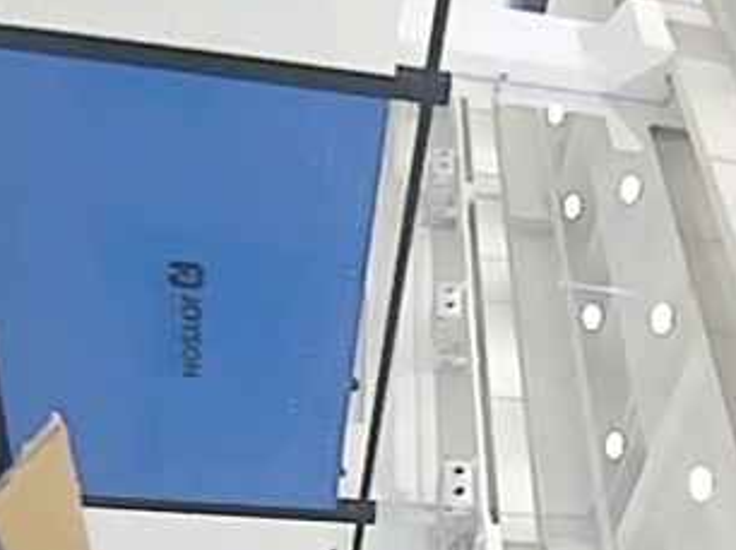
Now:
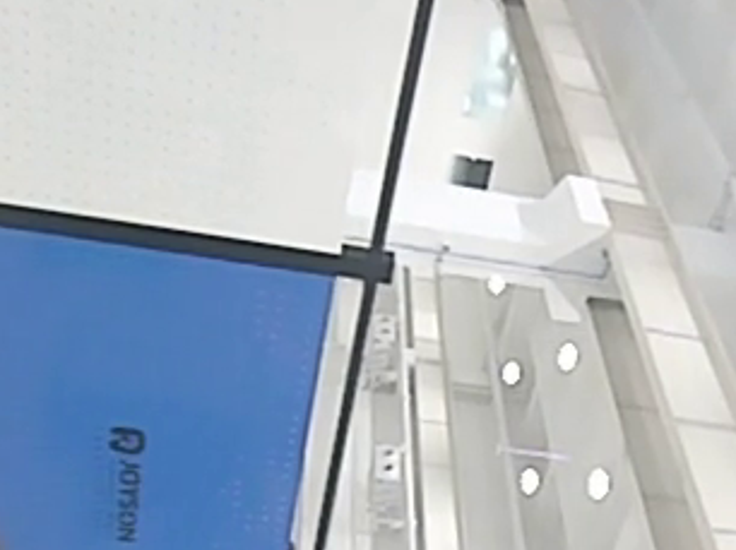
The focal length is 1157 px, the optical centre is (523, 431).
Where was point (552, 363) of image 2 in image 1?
[614, 196]
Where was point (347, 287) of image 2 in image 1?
[403, 111]
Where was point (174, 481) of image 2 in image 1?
[232, 318]
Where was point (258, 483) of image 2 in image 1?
[316, 319]
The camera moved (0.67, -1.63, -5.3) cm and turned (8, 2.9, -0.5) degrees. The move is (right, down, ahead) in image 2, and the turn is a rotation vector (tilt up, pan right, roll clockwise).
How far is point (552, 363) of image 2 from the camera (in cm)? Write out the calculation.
Same point in image 1: (614, 196)
Lens distortion: small
With the camera's turn undone = (614, 196) rotated by (-8, -2.9, 0.5) degrees = (555, 362)
Shift in x = 555 - 552 = 3 px, too small to triangulate
Depth ~ 864.3 cm
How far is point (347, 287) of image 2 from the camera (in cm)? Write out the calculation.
Same point in image 1: (403, 111)
Lens distortion: small
With the camera's turn undone = (403, 111) rotated by (-8, -2.9, 0.5) degrees = (350, 277)
Shift in y = 277 - 287 = -10 px
Pixels from centre = 277 - 431 = -154 px
Depth = (focal length * move down - pixels from centre * move ahead) / shift = (1157 * (-1.63) - (-154) * (-5.3)) / (-10) = (-1885.91 - 816.2) / (-10) = -2702.11 / (-10) = 270.2 cm
